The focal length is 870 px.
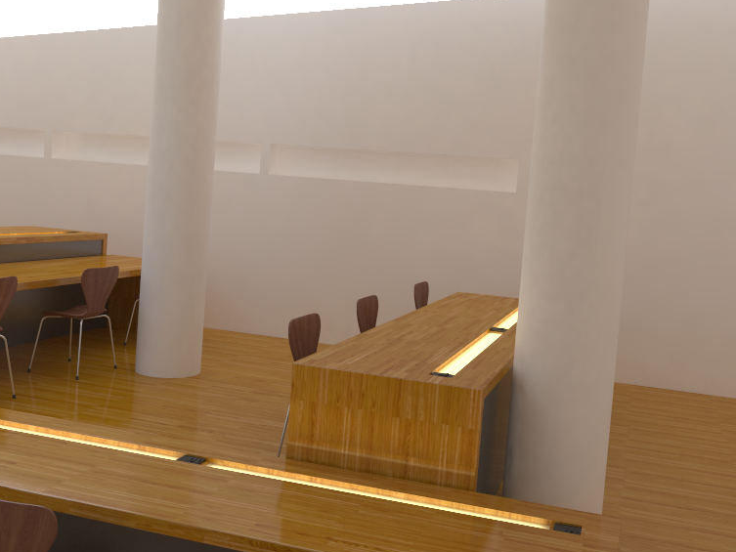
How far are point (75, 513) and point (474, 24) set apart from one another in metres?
5.09

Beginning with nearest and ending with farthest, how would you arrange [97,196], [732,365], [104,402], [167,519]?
[167,519] → [104,402] → [732,365] → [97,196]

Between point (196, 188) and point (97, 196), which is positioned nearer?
point (196, 188)

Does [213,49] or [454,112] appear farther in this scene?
[454,112]

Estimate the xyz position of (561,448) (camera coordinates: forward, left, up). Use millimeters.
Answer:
(3569, -791, -705)

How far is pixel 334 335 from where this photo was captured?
7290 mm

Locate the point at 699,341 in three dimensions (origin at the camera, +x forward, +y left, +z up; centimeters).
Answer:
(641, -245, -48)

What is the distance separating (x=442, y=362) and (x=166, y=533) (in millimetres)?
1376

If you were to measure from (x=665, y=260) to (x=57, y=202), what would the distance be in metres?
5.37

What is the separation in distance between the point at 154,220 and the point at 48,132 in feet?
10.1

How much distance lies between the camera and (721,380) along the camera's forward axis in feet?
21.0

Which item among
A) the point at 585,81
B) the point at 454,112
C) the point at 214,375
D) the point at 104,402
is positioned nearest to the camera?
the point at 585,81

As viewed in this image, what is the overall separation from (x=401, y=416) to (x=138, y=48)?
18.0ft

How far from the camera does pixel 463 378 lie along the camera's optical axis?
133 inches

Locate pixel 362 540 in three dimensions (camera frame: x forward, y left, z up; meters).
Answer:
(2.71, 0.02, -0.81)

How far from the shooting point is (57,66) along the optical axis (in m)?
7.94

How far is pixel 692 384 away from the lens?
21.2ft

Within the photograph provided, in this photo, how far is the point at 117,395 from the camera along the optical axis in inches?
202

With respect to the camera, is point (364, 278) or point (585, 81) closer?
point (585, 81)

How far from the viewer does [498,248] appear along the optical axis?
6817 millimetres

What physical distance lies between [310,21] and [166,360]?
3181 mm

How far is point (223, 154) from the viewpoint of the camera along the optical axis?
773 centimetres

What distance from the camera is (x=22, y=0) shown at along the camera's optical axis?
8149 millimetres
